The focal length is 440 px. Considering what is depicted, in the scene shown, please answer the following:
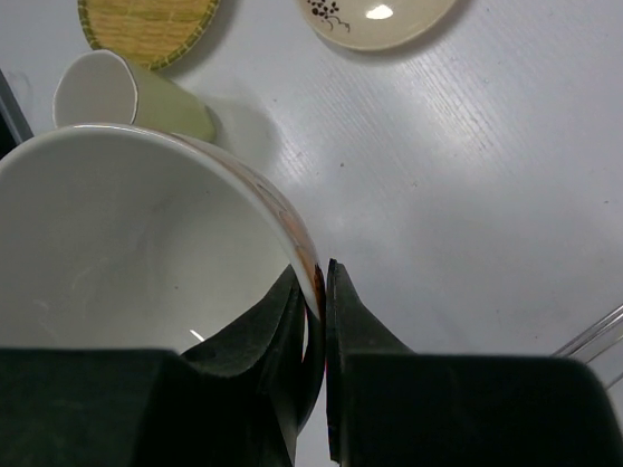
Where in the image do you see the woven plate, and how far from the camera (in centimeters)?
(151, 2), 43.4 centimeters

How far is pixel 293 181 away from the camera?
388 mm

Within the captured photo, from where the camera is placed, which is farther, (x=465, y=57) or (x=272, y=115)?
(x=272, y=115)

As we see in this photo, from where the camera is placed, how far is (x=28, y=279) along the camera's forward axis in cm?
15.6

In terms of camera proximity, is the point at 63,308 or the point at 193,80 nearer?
the point at 63,308

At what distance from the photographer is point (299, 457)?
10.4 centimetres

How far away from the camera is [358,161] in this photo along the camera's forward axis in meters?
0.36

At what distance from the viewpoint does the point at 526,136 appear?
0.31 metres

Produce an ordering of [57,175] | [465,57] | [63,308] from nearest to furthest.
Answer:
1. [57,175]
2. [63,308]
3. [465,57]

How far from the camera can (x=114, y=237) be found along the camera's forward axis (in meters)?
0.17

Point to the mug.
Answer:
[135,98]

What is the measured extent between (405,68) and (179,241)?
25.1 cm

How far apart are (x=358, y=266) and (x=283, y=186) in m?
0.10

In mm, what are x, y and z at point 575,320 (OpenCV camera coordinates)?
(188, 62, 303)

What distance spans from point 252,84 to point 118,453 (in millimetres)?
402

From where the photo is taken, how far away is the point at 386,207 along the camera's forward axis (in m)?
0.35

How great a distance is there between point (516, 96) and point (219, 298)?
0.26 meters

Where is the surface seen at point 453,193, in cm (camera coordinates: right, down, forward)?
(11.0, -3.1, 33.4)

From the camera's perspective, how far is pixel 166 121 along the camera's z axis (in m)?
0.34
